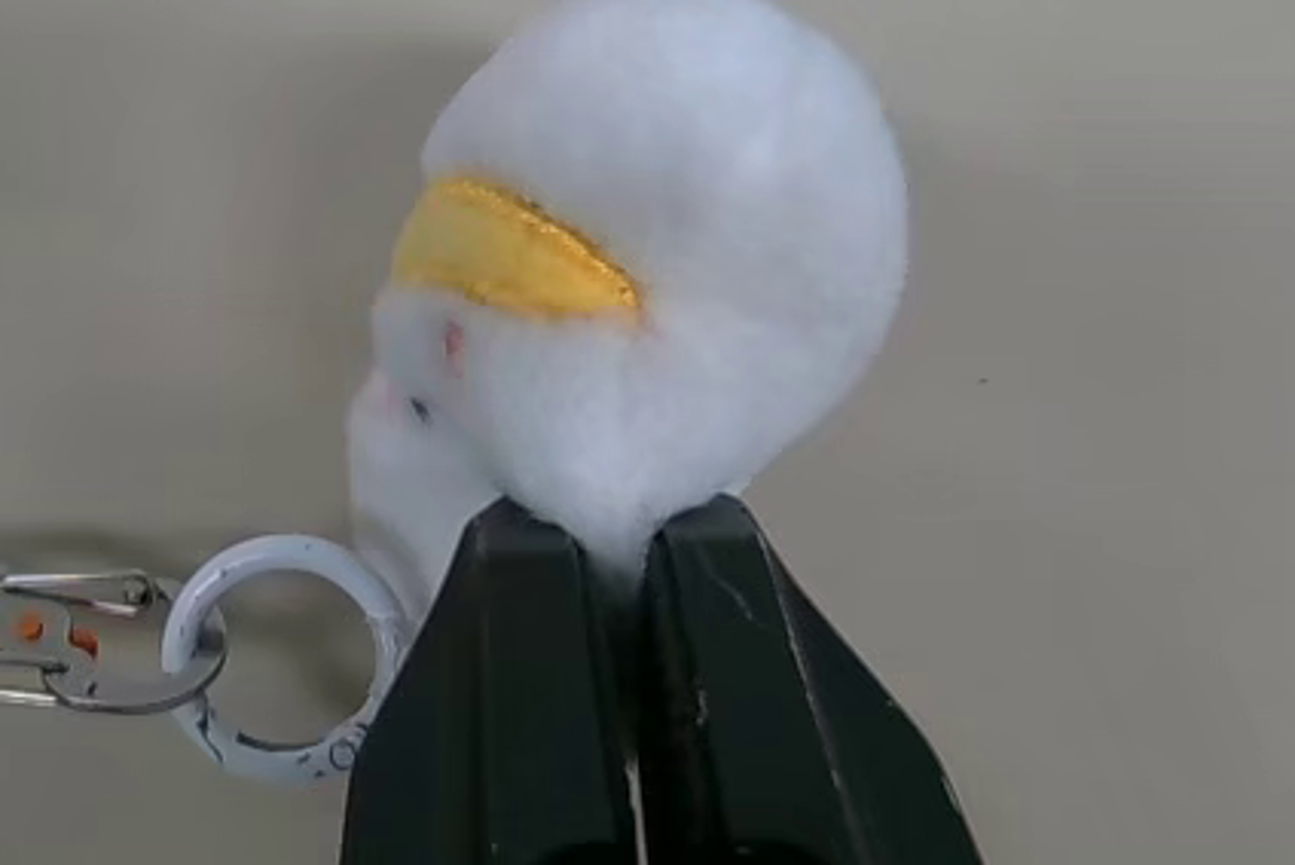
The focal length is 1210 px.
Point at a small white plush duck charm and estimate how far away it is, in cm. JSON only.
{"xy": [655, 249], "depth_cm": 8.2}
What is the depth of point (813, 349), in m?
0.085
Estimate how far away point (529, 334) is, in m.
0.085
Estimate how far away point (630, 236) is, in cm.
8.3
